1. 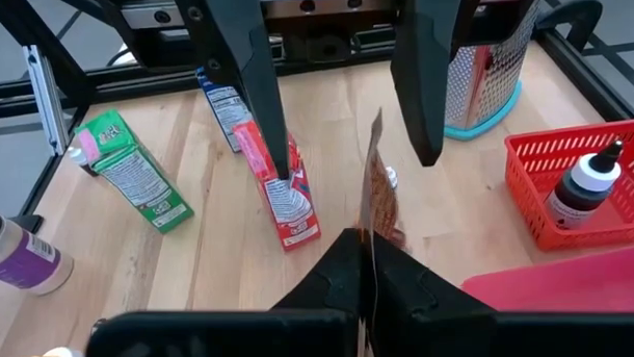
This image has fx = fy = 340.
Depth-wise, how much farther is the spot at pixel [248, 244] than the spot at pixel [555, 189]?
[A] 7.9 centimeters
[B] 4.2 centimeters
[A] 7.9 centimeters
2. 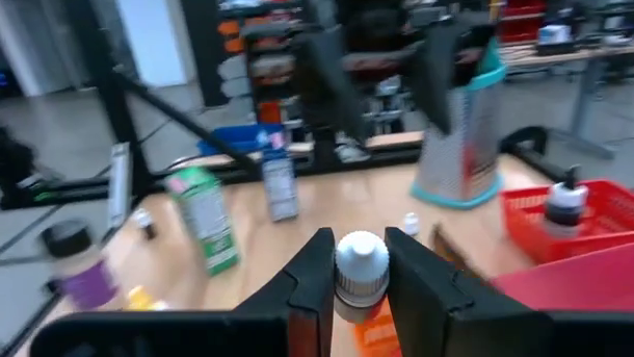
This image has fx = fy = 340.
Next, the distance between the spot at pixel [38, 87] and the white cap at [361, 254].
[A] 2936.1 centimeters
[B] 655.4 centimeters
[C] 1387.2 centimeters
[B] 655.4 centimeters
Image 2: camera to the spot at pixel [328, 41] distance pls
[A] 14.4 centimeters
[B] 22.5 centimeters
[B] 22.5 centimeters
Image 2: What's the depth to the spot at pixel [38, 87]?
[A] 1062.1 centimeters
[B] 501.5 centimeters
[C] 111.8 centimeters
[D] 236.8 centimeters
[B] 501.5 centimeters
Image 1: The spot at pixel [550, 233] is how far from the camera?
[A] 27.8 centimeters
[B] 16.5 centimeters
[A] 27.8 centimeters
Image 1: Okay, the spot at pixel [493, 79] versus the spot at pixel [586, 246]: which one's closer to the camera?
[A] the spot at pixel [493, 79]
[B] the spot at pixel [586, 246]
[B] the spot at pixel [586, 246]
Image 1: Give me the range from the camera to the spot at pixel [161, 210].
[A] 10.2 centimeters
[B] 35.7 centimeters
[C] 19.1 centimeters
[B] 35.7 centimeters
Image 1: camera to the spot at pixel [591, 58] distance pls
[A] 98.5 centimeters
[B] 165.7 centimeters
[B] 165.7 centimeters
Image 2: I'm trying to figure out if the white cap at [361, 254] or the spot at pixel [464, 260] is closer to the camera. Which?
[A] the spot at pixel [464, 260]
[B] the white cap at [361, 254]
[B] the white cap at [361, 254]
